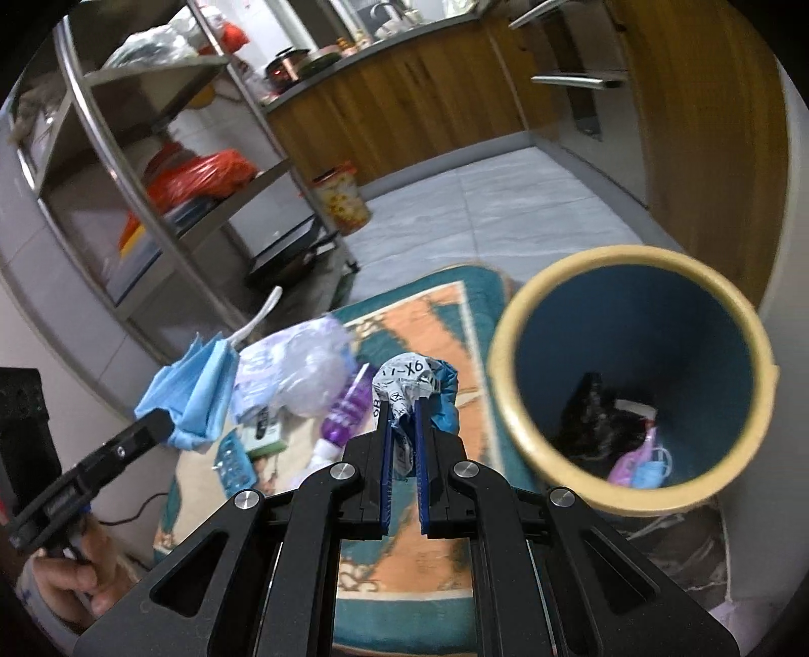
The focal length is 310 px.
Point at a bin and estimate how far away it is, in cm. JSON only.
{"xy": [650, 318], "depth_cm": 27.2}
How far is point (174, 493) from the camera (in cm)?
33.5
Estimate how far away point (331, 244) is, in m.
1.039
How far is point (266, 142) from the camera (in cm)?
123.3
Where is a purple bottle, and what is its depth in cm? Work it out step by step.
Position in the image: (352, 405)
Edges: (338, 396), (366, 413)
Size in pixels = sqrt((366 - 338)^2 + (413 - 396)^2) = 33 px
Actual size ≈ 3.2 cm
Depth = focal length * actual size / size in pixels = 310 * 3.2 / 33 = 30.1 cm
